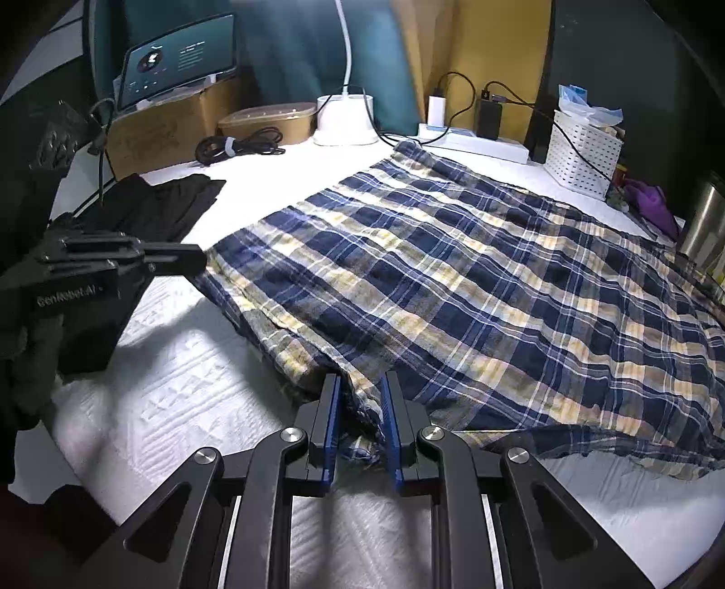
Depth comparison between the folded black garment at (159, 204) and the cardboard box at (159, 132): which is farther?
cardboard box
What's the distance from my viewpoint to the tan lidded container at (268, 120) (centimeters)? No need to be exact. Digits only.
34
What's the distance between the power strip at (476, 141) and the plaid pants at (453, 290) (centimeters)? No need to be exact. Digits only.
35
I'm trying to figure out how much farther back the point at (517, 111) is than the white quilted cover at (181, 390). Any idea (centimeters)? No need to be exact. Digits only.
19
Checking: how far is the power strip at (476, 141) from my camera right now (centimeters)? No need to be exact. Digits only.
36
